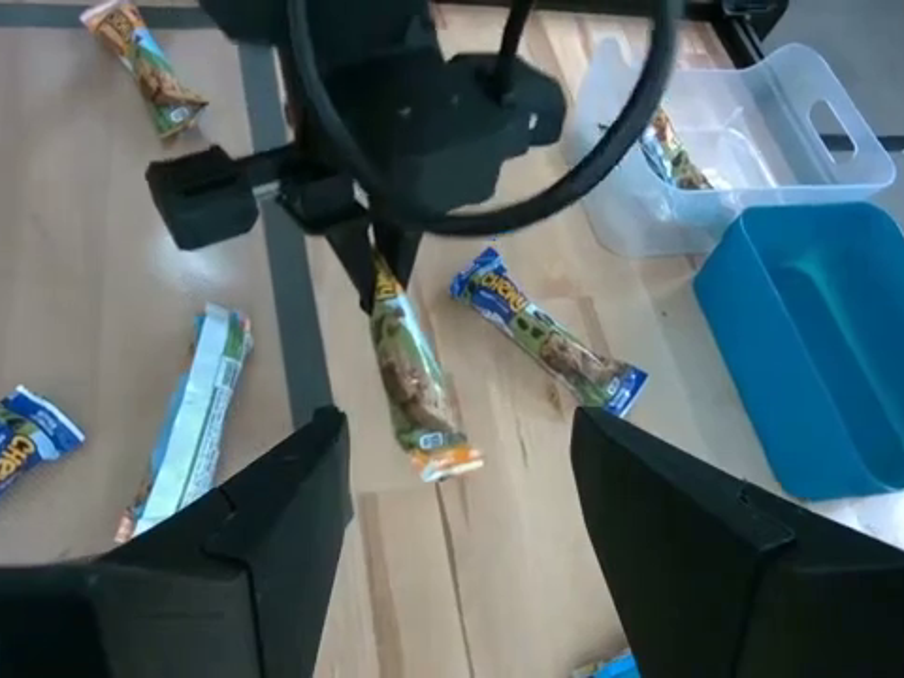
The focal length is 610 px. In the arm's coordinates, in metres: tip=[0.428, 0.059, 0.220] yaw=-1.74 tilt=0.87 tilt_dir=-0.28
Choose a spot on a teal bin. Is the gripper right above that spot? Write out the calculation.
Teal bin: pixel (882, 411)
Spot straight below the gripper: (380, 593)
Error right in the image: about 0.344 m
Error up in the image: about 0.122 m
Image right, in the arm's axes = (cos(yaw), sin(yaw)) = (cos(-1.74), sin(-1.74)) = (-0.168, -0.986)
Image up, in the arm's axes = (-sin(yaw), cos(yaw)) = (0.986, -0.168)
Move = error right * image right + error up * image up = 0.344 * (-0.168, -0.986) + 0.122 * (0.986, -0.168) = (0.062, -0.360) m
New position = tip + move = (0.428, 0.059) + (0.062, -0.360) = (0.490, -0.301) m
Distance to move = sqrt(0.062^2 + (-0.360)^2) = 0.365 m
Lined up (within 0.02 m)? 0.365 >= 0.02, so no
